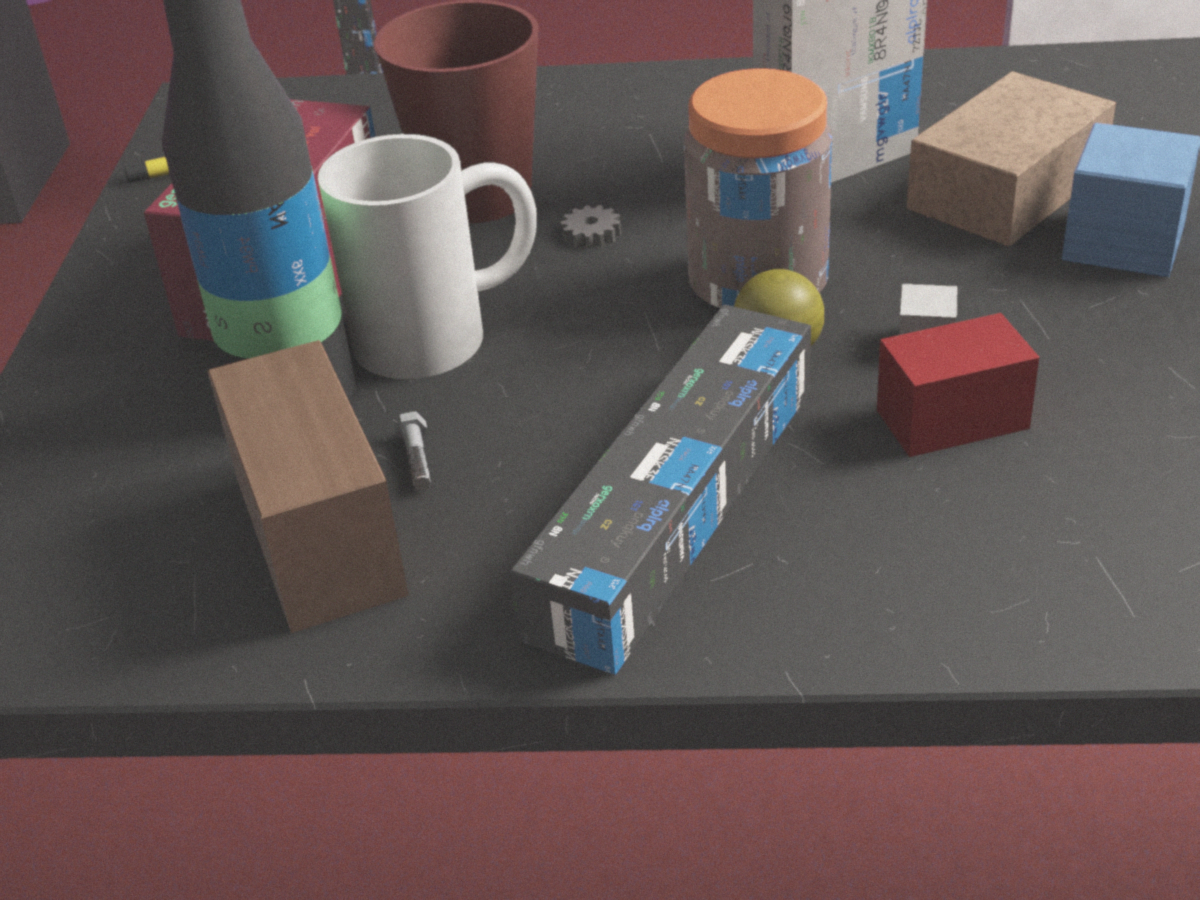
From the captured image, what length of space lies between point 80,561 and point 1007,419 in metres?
0.406

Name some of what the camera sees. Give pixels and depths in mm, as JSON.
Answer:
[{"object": "bolt", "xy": [412, 439], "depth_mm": 717}, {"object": "block", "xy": [956, 384], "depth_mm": 681}]

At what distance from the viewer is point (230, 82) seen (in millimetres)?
650

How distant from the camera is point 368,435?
2.420ft

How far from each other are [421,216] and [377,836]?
3.391ft

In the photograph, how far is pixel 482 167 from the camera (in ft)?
2.473

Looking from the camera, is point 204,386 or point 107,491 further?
point 204,386

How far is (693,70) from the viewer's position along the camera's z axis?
3.302 ft

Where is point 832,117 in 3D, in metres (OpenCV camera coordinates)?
(0.125, -0.179, 0.861)

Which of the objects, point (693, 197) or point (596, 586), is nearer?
point (596, 586)

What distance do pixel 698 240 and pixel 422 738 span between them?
290 mm

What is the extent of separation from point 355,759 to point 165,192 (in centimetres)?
102.4

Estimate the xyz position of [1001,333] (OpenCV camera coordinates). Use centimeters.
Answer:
(17.6, -5.1, 69.9)

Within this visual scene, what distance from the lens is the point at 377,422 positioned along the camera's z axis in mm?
745

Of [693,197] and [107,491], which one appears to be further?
[693,197]

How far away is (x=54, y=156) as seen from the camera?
9.063 feet

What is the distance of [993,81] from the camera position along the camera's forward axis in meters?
0.968

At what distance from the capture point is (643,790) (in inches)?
64.42
